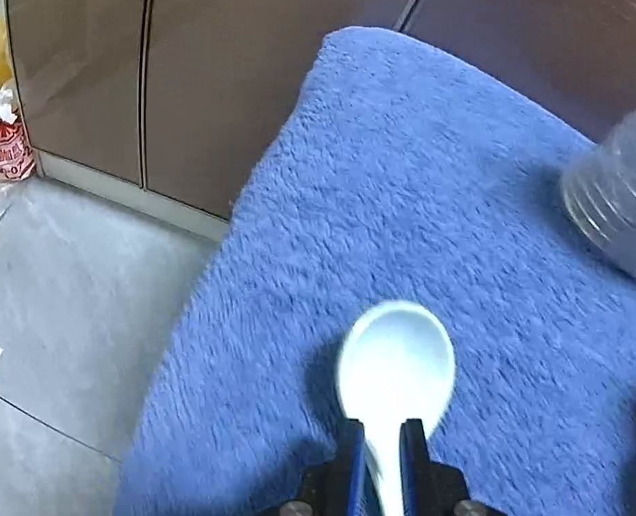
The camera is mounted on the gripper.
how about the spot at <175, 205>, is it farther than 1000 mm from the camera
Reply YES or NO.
NO
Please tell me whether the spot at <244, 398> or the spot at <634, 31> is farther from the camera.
The spot at <634, 31>
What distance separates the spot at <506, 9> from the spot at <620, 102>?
136 mm
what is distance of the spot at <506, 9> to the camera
281 mm
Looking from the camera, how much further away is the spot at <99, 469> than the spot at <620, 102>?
180 mm
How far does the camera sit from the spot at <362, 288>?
174 mm
